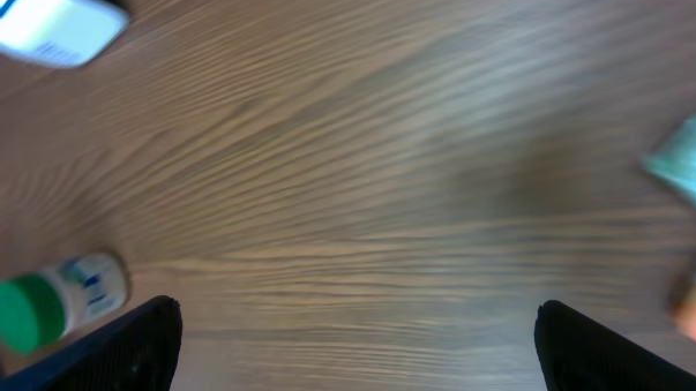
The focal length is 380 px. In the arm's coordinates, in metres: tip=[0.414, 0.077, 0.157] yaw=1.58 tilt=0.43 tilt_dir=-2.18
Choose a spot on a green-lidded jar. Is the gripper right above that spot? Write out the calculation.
Green-lidded jar: pixel (54, 299)
Where the gripper would land: (455, 191)
Error right in the image ≈ -0.328 m
Error up in the image ≈ -0.109 m
Image right, in the arm's axes = (cos(yaw), sin(yaw)) = (cos(1.58), sin(1.58)) = (-0.009, 1.000)
Image up, in the arm's axes = (-sin(yaw), cos(yaw)) = (-1.000, -0.009)
Move = error right × image right + error up × image up = -0.328 × (-0.009, 1.000) + (-0.109) × (-1.000, -0.009) = (0.112, -0.327) m
New position = tip + move = (0.414, 0.077) + (0.112, -0.327) = (0.526, -0.250) m
Length of the move = √(0.112² + (-0.327)²) = 0.346 m
Lined up (within 0.02 m)? 0.346 ≥ 0.02, so no
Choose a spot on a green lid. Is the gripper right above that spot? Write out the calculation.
Green lid: pixel (31, 308)
Where the gripper would land: (455, 191)
Error right in the image ≈ -0.330 m
Error up in the image ≈ -0.110 m
Image right, in the arm's axes = (cos(yaw), sin(yaw)) = (cos(1.58), sin(1.58)) = (-0.009, 1.000)
Image up, in the arm's axes = (-sin(yaw), cos(yaw)) = (-1.000, -0.009)
Move = error right × image right + error up × image up = -0.330 × (-0.009, 1.000) + (-0.110) × (-1.000, -0.009) = (0.113, -0.329) m
New position = tip + move = (0.414, 0.077) + (0.113, -0.329) = (0.527, -0.252) m
Length of the move = √(0.113² + (-0.329)²) = 0.348 m
Lined up (within 0.02 m)? 0.348 ≥ 0.02, so no
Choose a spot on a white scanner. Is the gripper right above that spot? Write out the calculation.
White scanner: pixel (62, 14)
Where the gripper would land: (455, 191)
Error right in the image ≈ -0.294 m
Error up in the image ≈ 0.125 m
Image right, in the arm's axes = (cos(yaw), sin(yaw)) = (cos(1.58), sin(1.58)) = (-0.009, 1.000)
Image up, in the arm's axes = (-sin(yaw), cos(yaw)) = (-1.000, -0.009)
Move = error right × image right + error up × image up = -0.294 × (-0.009, 1.000) + 0.125 × (-1.000, -0.009) = (-0.122, -0.295) m
New position = tip + move = (0.414, 0.077) + (-0.122, -0.295) = (0.292, -0.218) m
Length of the move = √((-0.122)² + (-0.295)²) = 0.319 m
Lined up (within 0.02 m)? 0.319 ≥ 0.02, so no
